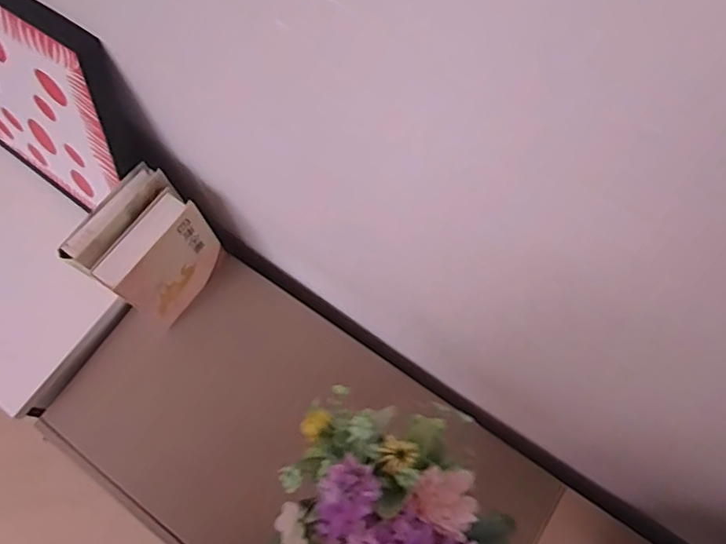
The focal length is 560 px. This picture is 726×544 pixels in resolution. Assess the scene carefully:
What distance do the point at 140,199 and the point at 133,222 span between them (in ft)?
0.100

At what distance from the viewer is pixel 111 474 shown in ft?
3.358

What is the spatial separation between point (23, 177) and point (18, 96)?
29.0 centimetres

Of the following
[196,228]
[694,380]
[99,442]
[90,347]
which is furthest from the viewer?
[99,442]

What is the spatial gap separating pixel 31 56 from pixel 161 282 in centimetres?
32.7

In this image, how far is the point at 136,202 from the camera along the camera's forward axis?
0.703 m

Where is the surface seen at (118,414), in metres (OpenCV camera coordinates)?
(-0.445, 0.257, 1.011)

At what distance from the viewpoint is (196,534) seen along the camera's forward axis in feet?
3.626

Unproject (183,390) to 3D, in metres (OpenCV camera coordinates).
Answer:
(-0.347, 0.228, 1.078)

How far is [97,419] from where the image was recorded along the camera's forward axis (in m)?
0.986

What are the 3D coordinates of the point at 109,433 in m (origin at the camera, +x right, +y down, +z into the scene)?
(-0.459, 0.292, 1.008)

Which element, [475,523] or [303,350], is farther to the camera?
[303,350]

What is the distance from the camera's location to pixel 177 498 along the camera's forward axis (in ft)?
3.584

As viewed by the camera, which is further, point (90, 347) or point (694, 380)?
point (90, 347)

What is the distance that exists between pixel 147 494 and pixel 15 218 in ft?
1.857

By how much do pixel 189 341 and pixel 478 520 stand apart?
674 millimetres

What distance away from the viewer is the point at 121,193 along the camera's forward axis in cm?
69.3

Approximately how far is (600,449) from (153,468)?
2.589ft

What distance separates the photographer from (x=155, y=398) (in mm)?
1051

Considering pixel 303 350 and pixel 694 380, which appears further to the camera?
pixel 303 350

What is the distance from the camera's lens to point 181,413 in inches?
42.74

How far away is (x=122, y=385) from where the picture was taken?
1008 mm

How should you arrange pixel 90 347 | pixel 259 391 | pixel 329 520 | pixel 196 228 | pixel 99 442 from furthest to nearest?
pixel 259 391, pixel 99 442, pixel 90 347, pixel 196 228, pixel 329 520
